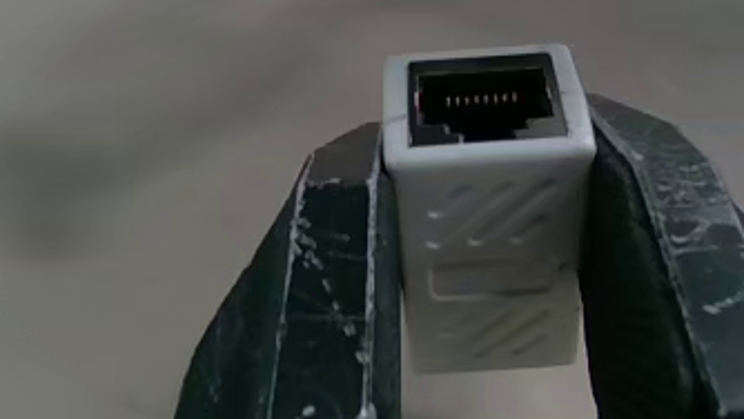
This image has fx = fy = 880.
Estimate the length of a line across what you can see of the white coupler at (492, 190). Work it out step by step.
Physical size ≈ 3.5 cm
Edges: (483, 52), (504, 367)
Size in the image = √((504 - 483)² + (367 - 52)²) = 316 px
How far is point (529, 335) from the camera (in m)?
0.096
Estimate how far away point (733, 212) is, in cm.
7.1
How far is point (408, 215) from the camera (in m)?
0.086
